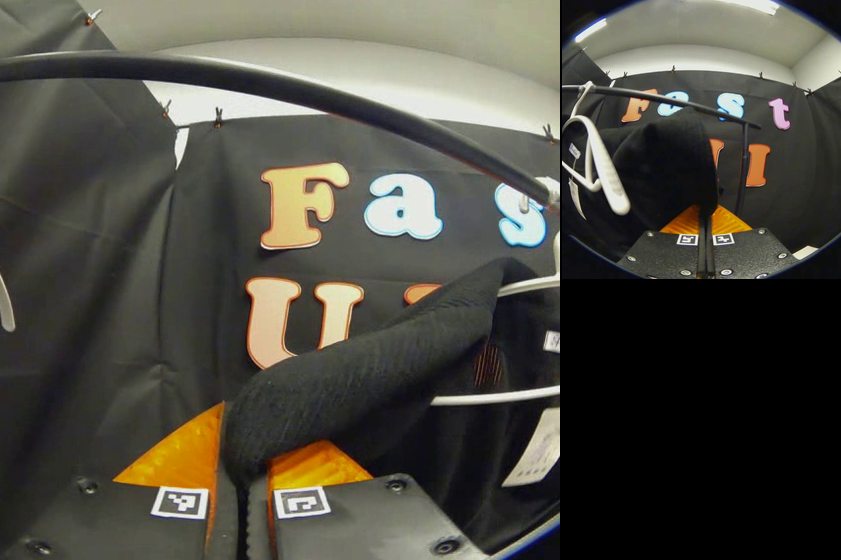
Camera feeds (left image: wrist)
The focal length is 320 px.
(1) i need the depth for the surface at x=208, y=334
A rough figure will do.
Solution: Estimated at 94 centimetres.
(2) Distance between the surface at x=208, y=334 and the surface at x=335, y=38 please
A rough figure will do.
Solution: ~221 centimetres
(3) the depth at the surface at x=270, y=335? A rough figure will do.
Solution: It's roughly 86 centimetres from the lens.
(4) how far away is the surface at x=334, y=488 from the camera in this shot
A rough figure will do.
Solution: Roughly 8 centimetres.
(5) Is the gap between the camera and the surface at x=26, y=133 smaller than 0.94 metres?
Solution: Yes
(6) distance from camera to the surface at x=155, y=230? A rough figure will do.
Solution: The camera is 94 centimetres from the surface at x=155, y=230.
